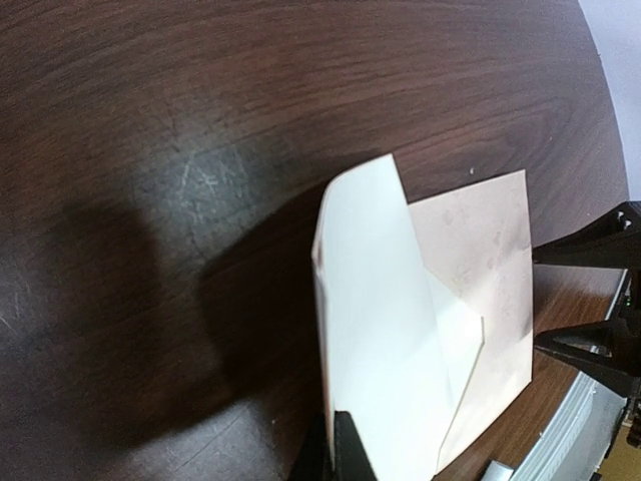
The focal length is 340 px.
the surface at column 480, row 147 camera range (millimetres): 168
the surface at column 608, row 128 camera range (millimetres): 330
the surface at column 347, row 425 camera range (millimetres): 81
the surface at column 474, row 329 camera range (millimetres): 171
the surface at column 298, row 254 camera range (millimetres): 118
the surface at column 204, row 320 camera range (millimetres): 102
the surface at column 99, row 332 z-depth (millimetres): 85
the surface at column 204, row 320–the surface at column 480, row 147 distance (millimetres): 161
